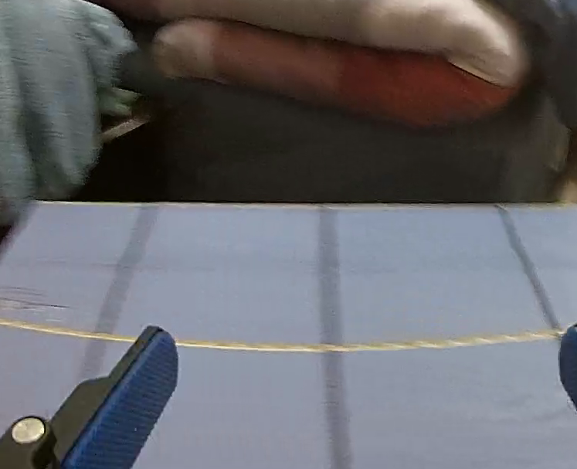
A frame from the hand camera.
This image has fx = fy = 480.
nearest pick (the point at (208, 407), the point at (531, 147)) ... point at (208, 407)
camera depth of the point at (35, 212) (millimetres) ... 436
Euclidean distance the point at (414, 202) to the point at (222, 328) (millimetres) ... 318
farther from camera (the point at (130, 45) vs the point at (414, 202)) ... point at (130, 45)
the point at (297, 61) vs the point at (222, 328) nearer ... point at (222, 328)
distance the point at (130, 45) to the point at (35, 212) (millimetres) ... 379
